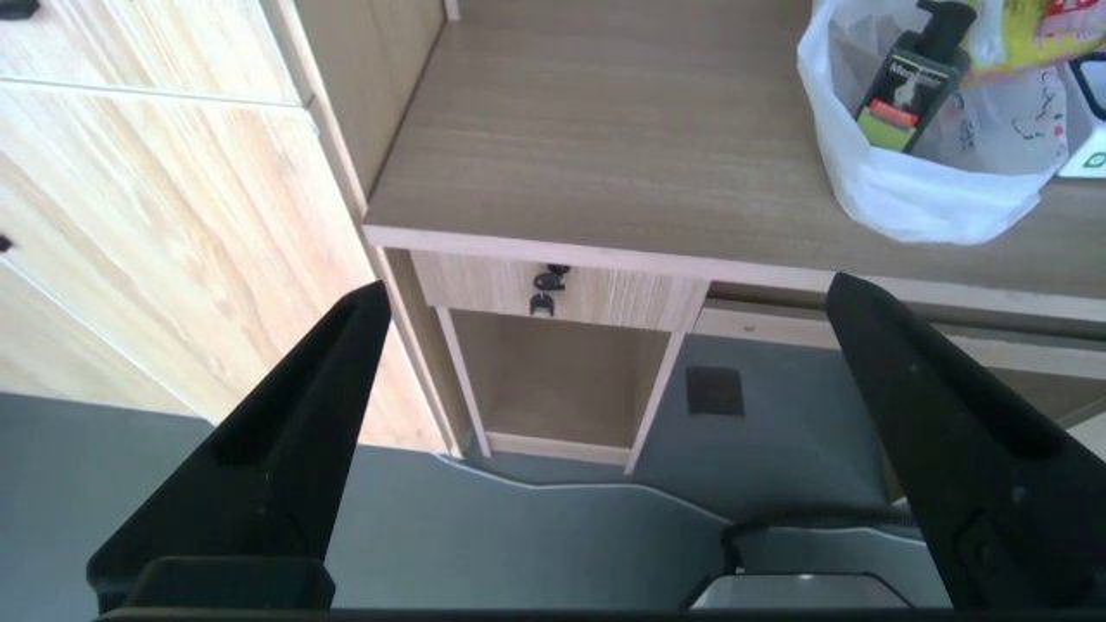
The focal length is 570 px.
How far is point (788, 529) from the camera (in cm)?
101.2
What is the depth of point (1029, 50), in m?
0.440
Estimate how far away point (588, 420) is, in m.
0.985
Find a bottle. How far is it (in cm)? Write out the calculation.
Pixel: (927, 63)
Edges: (887, 55), (951, 93)
Apparent span = √((951 − 887)² + (93 − 55)²) = 74 px
Real span ≈ 6.0 cm
Depth = focal length × real span ÷ apparent span = 570 × 6.0 ÷ 74 = 46.2 cm
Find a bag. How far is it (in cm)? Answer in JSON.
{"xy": [951, 192], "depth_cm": 41.6}
